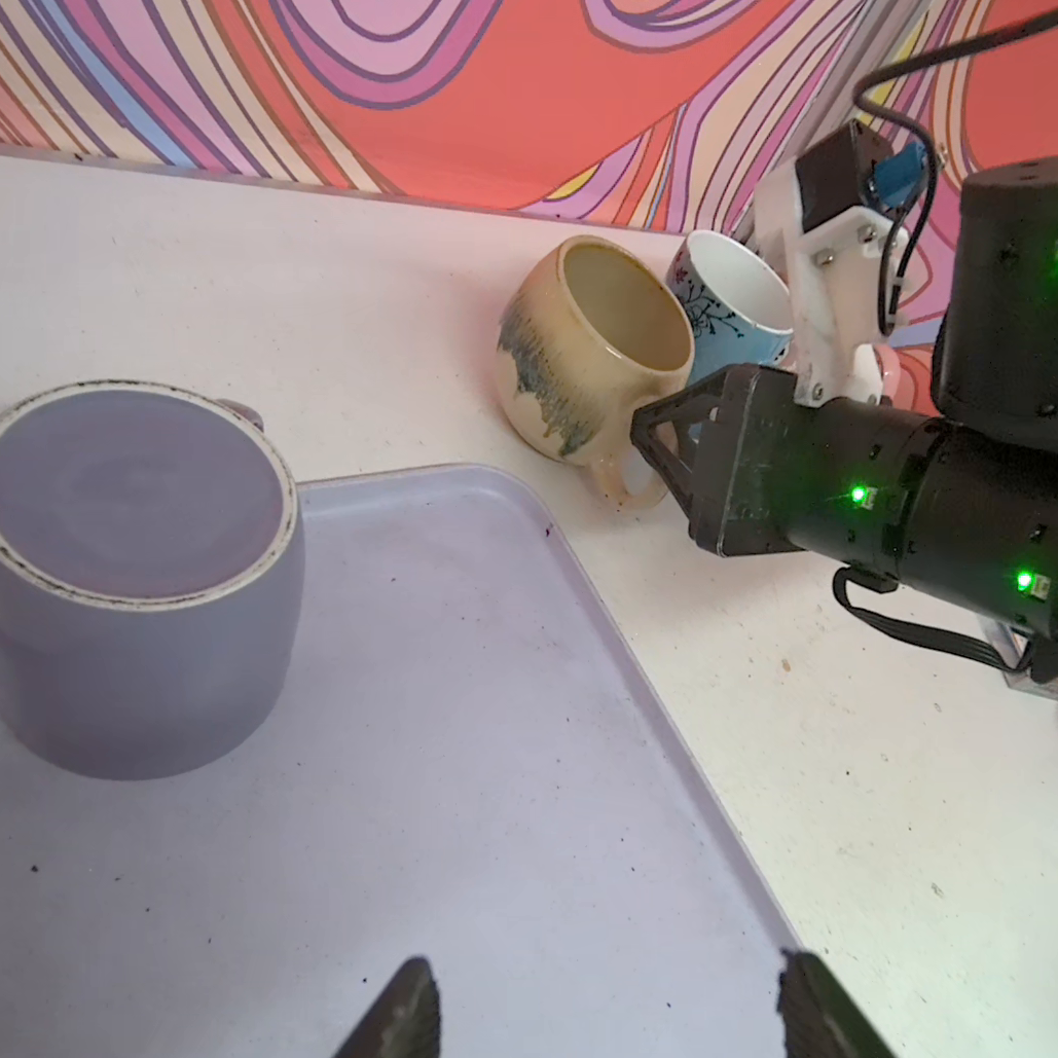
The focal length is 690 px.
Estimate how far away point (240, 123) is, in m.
0.415
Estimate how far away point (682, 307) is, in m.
0.375
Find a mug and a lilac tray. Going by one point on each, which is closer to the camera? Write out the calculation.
Mug: pixel (129, 533), depth ≈ 17.8 cm
Lilac tray: pixel (115, 957), depth ≈ 19.9 cm
Depths: 17.8 < 19.9
Closer to the camera: mug
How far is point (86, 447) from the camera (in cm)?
18.3
